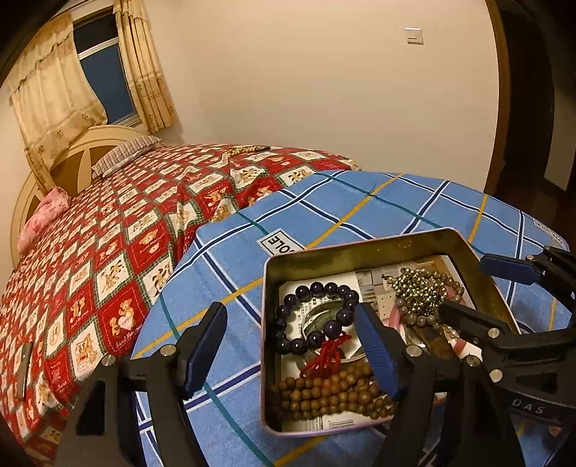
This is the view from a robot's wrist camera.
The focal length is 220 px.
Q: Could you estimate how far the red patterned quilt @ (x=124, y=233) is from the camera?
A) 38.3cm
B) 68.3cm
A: A)
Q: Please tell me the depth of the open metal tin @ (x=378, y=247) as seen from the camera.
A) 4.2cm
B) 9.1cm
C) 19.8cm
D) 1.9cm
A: C)
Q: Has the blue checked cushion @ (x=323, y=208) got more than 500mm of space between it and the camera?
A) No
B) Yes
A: A)
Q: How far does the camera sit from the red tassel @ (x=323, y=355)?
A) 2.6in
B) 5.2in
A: B)
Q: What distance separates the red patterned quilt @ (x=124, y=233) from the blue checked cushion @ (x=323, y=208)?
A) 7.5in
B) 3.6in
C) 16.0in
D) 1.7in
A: C)
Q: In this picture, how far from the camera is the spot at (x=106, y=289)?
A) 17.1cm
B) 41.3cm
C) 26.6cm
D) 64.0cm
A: C)
